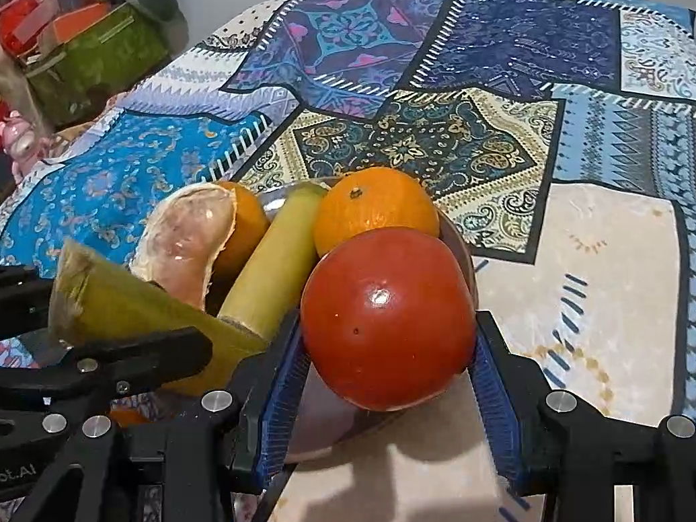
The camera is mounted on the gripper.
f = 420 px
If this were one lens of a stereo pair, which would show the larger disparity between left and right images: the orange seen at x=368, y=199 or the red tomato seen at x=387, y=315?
The red tomato.
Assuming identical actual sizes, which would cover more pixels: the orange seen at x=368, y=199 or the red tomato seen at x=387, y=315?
The red tomato.
